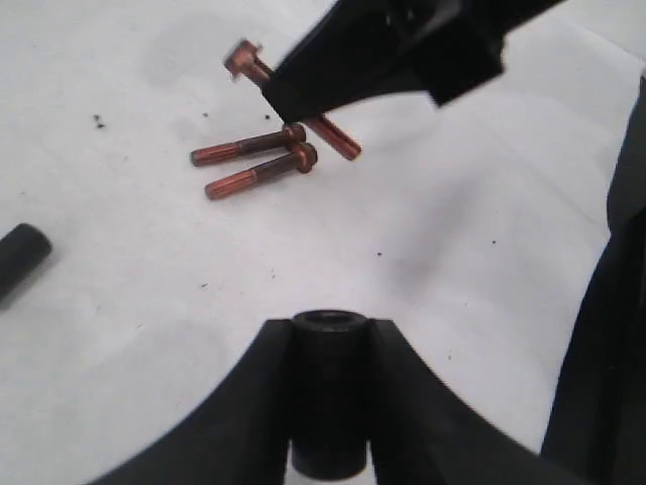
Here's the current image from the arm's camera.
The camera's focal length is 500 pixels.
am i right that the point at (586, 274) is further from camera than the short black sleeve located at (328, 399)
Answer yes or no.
Yes.
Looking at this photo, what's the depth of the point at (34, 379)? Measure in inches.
7.4 in.
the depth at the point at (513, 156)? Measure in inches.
14.9 in.
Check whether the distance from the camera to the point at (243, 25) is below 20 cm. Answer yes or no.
No.
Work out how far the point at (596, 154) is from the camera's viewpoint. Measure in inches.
16.6 in.
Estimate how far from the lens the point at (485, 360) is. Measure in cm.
26.3 cm.
